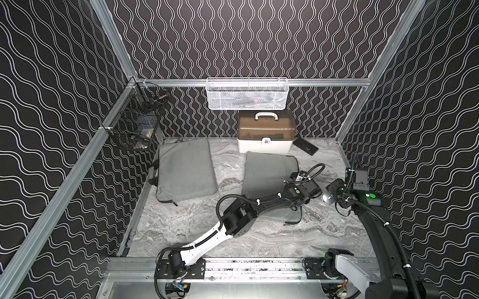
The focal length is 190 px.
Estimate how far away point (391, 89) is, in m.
0.838
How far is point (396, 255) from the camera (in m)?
0.425
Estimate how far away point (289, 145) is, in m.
1.086
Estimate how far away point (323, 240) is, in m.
0.831
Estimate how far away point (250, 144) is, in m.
1.086
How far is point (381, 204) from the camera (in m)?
0.523
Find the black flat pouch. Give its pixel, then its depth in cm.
(306, 147), 115.5 cm
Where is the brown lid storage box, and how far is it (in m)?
(265, 131), 1.129 m
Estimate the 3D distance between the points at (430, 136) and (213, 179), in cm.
127.6
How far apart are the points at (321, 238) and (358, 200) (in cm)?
38.1
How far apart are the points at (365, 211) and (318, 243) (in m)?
0.391
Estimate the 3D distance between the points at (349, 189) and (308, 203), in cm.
32.4
